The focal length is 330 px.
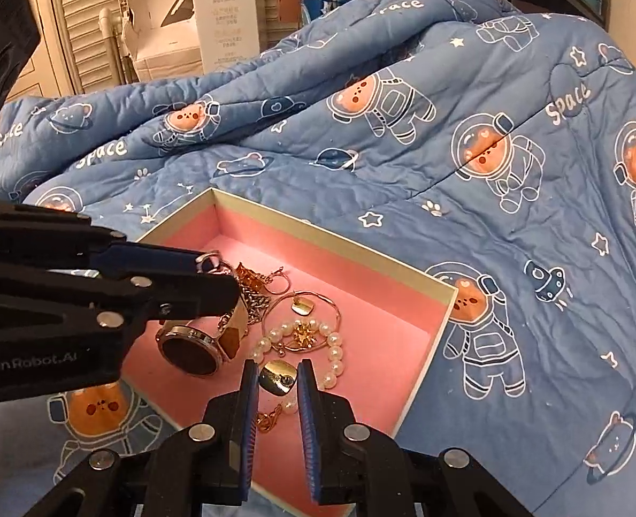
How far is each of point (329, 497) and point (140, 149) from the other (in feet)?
1.29

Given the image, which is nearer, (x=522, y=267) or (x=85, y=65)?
(x=522, y=267)

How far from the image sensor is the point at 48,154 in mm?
289

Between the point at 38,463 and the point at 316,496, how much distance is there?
19.6cm

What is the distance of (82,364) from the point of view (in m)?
0.06

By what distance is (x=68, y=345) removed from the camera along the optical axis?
0.187 ft

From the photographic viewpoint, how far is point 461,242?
28.7 cm

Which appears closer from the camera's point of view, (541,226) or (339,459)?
(339,459)

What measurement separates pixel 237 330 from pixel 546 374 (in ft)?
0.74

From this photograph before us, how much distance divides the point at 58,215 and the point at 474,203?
0.33 m

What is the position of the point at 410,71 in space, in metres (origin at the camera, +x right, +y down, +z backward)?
(0.098, -0.188, -0.286)

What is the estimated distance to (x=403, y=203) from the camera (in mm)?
320

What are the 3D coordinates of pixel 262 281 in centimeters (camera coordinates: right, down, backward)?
(-4.1, 1.7, -24.2)

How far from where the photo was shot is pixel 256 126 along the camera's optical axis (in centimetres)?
37.7

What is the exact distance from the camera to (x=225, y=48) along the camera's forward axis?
52.6cm

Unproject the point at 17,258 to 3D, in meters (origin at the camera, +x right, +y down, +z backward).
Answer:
(-0.120, -0.003, -0.092)

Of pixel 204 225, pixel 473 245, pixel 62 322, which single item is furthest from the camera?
pixel 473 245

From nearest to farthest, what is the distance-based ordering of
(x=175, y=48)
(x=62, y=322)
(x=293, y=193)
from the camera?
(x=62, y=322) < (x=293, y=193) < (x=175, y=48)

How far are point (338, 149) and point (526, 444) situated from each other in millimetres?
331

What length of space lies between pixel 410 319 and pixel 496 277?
0.10m

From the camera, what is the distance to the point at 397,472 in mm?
63

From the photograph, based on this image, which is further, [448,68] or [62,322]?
[448,68]

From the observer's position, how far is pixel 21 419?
0.444ft
